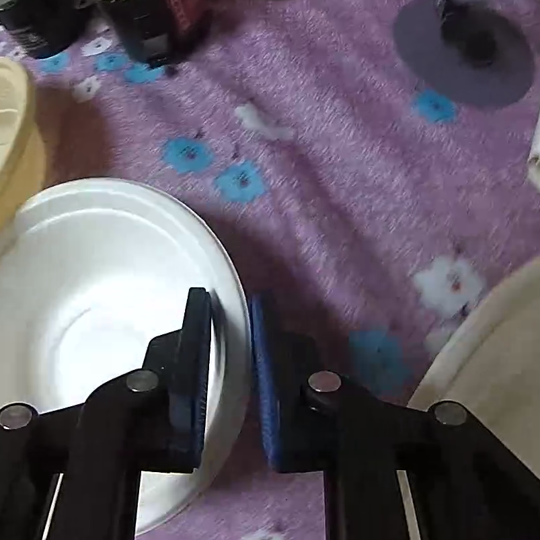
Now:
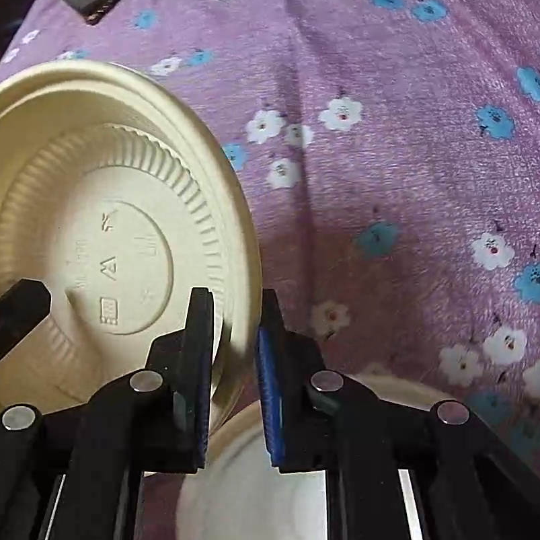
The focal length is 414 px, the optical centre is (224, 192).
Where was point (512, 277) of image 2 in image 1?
out of view
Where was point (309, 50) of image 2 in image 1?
hidden
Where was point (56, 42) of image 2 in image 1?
out of view
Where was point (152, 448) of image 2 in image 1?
on the gripper
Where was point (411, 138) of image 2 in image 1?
hidden
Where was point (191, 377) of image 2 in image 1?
on the gripper
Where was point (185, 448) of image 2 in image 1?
on the gripper
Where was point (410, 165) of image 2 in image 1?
hidden
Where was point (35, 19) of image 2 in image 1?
out of view
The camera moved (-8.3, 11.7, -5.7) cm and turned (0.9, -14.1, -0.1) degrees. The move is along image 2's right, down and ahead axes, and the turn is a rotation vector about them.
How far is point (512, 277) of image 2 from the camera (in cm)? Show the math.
In image 1: out of view, so can't triangulate
Depth: about 15.7 cm
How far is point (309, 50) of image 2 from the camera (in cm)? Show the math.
In image 1: hidden, so can't triangulate
Depth: about 26.2 cm
